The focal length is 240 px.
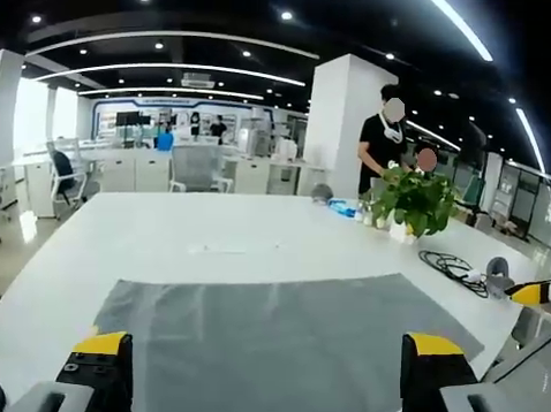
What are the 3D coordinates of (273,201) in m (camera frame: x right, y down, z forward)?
(-0.009, -0.020, 1.195)

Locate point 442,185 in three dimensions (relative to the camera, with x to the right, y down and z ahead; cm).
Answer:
(62.8, -9.1, 77.2)

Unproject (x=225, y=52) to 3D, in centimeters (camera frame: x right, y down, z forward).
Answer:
(-117.7, -364.3, 486.0)

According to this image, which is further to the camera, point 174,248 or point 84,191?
point 84,191

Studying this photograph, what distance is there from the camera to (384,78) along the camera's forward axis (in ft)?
12.948

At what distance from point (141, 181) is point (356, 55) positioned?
453.4cm

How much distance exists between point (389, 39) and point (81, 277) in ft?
16.042

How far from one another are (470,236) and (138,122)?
6.005m

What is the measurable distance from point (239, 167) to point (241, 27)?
302.1cm

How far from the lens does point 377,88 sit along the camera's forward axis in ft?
12.825

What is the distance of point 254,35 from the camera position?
3.997 meters

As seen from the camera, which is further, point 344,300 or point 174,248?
point 174,248

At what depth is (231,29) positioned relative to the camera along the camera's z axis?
3.803 meters

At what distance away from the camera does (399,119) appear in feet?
6.164

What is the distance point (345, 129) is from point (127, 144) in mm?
4390

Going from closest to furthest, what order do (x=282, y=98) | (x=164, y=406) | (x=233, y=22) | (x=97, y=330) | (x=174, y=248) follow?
(x=164, y=406) → (x=97, y=330) → (x=174, y=248) → (x=233, y=22) → (x=282, y=98)

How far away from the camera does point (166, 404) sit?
7.66 inches

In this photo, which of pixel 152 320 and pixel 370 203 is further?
pixel 370 203

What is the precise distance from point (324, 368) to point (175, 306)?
27.2 cm

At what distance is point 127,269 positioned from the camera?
18.01 inches

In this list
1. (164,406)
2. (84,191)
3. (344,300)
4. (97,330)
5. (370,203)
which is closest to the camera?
(164,406)

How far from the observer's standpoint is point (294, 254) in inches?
26.20

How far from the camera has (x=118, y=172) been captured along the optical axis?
2457mm
